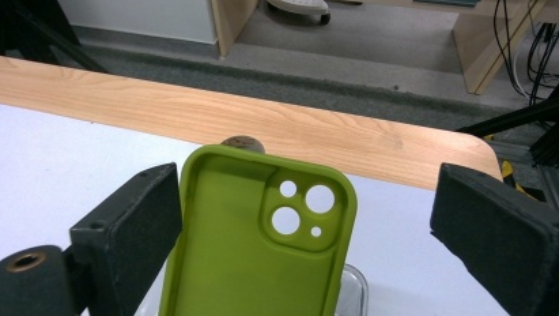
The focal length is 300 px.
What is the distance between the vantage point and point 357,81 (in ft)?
4.495

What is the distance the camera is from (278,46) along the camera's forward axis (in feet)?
5.078

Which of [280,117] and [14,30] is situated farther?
[14,30]

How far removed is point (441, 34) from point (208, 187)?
189.9 centimetres

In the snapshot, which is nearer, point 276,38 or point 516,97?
point 516,97

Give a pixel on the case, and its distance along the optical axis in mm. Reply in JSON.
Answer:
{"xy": [257, 245], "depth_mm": 134}

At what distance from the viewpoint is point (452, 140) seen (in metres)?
0.305

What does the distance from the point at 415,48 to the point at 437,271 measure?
161.5 cm

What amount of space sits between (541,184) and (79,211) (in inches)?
51.69

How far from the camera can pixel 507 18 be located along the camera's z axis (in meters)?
1.036

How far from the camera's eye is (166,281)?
0.133 m

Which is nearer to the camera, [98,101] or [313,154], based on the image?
[313,154]

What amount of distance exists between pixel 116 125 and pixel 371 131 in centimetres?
27.6

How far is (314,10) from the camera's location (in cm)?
159.3

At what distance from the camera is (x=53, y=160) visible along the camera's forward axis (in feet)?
0.864

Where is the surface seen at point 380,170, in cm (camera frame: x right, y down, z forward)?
(9.5, 1.2, 27.9)

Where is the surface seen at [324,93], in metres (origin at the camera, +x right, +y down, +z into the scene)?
(0.201, -0.290, 1.323)

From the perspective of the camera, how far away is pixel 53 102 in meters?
0.345
